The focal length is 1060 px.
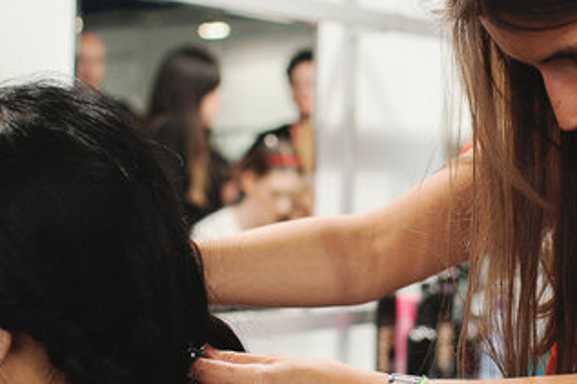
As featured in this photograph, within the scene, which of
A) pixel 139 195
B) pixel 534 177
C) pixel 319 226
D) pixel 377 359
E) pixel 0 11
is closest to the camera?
pixel 139 195

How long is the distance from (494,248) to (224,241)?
0.37 meters

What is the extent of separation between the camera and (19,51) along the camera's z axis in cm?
238

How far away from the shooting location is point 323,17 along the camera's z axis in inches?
104

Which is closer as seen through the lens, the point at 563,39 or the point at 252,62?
the point at 563,39

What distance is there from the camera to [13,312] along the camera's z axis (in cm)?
102

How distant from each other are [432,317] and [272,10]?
35.4 inches

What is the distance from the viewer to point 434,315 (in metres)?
2.75

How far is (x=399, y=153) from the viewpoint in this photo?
3.30m

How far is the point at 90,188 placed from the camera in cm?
100

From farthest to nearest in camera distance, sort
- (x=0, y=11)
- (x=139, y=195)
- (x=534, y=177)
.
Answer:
(x=0, y=11)
(x=534, y=177)
(x=139, y=195)

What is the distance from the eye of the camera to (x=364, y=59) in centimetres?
315

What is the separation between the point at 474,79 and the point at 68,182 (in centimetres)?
52

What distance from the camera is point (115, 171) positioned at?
1.02 meters

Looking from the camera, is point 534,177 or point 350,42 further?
point 350,42

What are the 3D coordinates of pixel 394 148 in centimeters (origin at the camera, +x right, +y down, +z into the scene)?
(33, -14, 329)

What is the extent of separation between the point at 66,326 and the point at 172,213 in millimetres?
151

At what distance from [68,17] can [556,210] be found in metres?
1.50

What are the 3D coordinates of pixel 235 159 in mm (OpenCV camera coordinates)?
(-131, -82, 2654)

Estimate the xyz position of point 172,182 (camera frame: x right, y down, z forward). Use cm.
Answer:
(-12, -1, 111)

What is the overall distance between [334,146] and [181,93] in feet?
2.15

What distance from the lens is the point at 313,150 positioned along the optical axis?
2912 millimetres

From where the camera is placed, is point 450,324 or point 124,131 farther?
point 450,324
